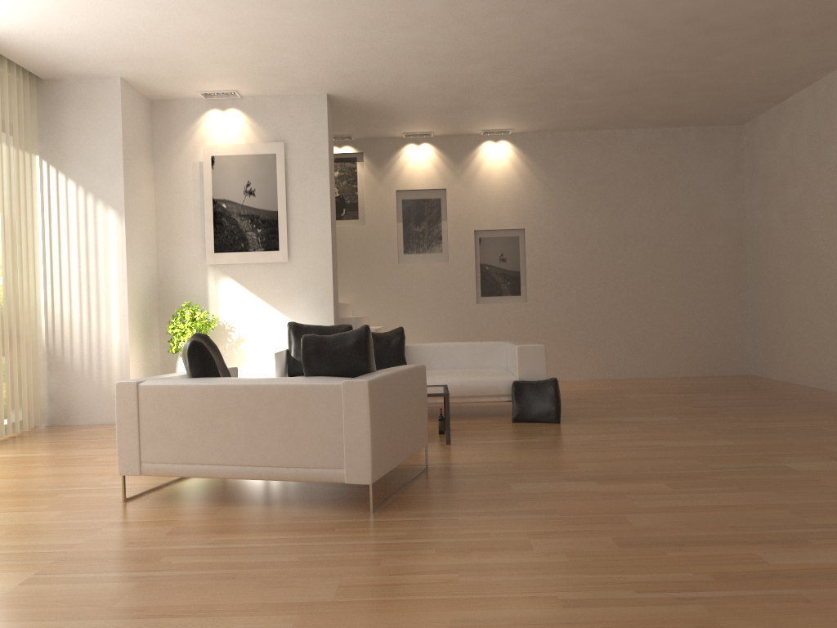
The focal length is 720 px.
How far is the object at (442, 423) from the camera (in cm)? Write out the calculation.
Edge pixels: (441, 408), (441, 434)
Physical size ~ 24.1 cm
Size in the image = 434 - 408 = 26 px
Depth = focal length * physical size / size in the image = 720 * 24.1 / 26 = 667.4 cm
